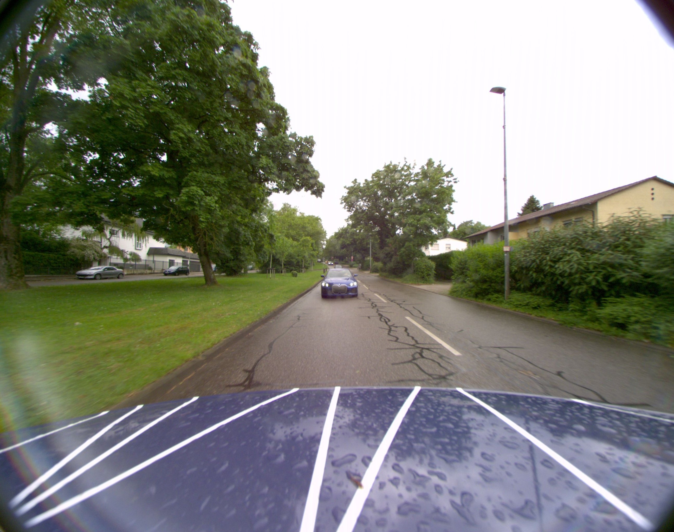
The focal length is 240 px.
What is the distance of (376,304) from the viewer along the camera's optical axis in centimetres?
1007

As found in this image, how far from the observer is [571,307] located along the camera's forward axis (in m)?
6.96

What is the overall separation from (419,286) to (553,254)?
12.7 m

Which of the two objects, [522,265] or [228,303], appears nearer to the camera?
[522,265]

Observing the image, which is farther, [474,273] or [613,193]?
[613,193]

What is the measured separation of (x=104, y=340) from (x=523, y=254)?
501 inches

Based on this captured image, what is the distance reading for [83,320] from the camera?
6.17 m

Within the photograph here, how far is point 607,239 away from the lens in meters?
6.69

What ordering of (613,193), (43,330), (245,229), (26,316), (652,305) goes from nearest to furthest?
1. (43,330)
2. (652,305)
3. (26,316)
4. (245,229)
5. (613,193)

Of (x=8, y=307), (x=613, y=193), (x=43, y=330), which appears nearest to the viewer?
(x=43, y=330)

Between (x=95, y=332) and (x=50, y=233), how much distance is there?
112 ft

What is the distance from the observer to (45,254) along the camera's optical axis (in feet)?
74.3

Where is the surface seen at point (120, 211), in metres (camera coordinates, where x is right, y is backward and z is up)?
(-11.37, -12.37, 2.97)

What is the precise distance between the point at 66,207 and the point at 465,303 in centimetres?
1607

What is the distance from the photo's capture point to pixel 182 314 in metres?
7.33

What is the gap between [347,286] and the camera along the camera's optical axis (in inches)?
483

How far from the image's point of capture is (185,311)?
7.81 m

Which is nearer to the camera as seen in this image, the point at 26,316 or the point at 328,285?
the point at 26,316

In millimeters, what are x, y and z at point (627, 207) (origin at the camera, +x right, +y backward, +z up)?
(25998, -21307, 5516)

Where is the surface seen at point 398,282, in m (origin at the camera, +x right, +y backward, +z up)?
(5.94, -23.30, -1.39)

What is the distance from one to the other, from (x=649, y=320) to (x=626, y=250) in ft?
6.71

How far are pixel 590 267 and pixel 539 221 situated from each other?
27.1 metres

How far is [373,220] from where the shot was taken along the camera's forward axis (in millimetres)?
29342
